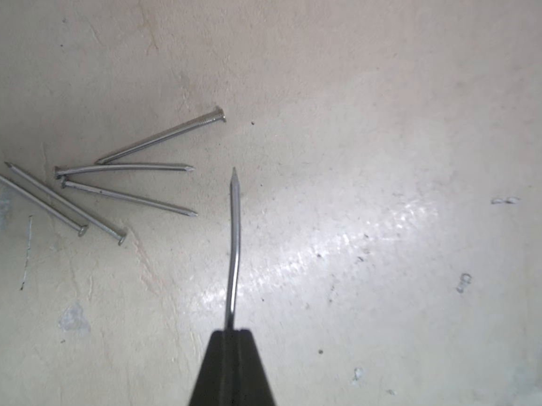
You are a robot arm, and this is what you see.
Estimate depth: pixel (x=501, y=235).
19.7 centimetres
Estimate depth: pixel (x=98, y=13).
14.4 centimetres
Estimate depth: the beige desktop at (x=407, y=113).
17.6 centimetres
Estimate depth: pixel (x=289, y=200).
17.6 centimetres
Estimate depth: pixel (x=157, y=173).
16.3 centimetres
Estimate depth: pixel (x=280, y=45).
15.9 centimetres
